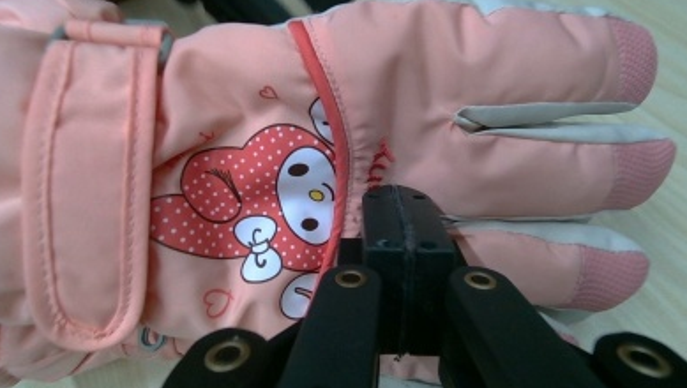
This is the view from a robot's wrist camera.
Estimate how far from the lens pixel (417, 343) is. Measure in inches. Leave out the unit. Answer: 3.1
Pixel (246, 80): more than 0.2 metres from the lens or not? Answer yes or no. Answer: No.
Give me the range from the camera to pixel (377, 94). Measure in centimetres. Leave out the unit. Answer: 9.3
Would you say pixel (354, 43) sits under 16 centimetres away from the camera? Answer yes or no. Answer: Yes.
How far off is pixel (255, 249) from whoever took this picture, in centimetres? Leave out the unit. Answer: 10.2
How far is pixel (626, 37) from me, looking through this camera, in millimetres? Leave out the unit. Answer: 92
